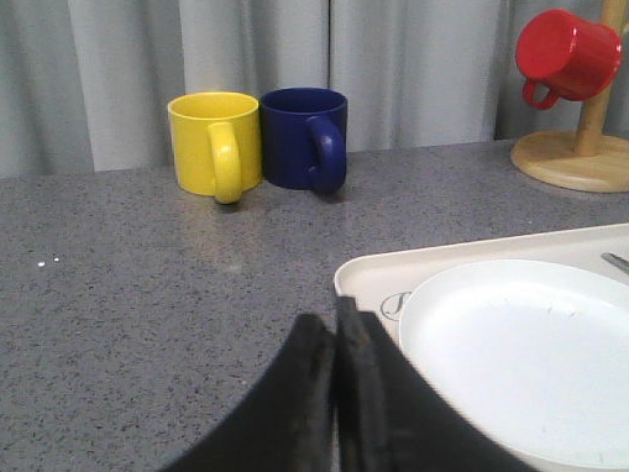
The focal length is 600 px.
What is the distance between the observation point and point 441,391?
0.36 metres

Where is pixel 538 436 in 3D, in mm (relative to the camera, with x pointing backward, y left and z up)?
(-328, -120, -108)

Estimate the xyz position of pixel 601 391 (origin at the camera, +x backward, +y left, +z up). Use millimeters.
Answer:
(-356, -168, -91)

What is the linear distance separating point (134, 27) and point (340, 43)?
0.21 metres

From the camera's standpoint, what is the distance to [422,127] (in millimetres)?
696

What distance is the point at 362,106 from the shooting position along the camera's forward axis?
0.67m

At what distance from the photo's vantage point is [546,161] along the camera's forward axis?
62.9cm

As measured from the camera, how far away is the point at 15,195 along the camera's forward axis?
23.81 inches

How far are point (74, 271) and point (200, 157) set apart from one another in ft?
0.52

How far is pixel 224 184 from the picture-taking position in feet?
1.79

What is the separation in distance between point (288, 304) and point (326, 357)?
13.30 inches

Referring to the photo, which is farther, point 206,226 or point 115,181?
point 115,181

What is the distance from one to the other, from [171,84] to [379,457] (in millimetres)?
627

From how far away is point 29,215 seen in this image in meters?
0.57

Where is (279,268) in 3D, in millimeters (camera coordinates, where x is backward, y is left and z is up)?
(-481, 27, -26)

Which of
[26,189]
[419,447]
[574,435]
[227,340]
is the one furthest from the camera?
[26,189]

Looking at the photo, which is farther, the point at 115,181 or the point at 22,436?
the point at 115,181

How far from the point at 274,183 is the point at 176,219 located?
11.1cm

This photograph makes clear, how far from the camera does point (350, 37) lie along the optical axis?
62.4cm

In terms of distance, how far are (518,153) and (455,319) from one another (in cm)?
30.2

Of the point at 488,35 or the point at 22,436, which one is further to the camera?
the point at 488,35

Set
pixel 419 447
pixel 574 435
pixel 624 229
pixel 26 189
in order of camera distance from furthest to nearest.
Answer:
1. pixel 26 189
2. pixel 624 229
3. pixel 574 435
4. pixel 419 447

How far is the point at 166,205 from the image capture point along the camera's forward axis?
580 millimetres
